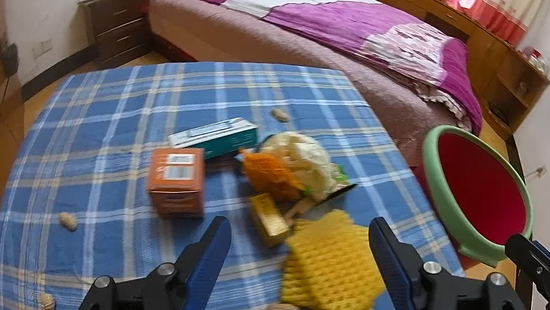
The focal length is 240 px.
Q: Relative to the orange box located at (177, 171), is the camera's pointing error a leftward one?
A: no
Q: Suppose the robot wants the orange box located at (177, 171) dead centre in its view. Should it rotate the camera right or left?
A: left
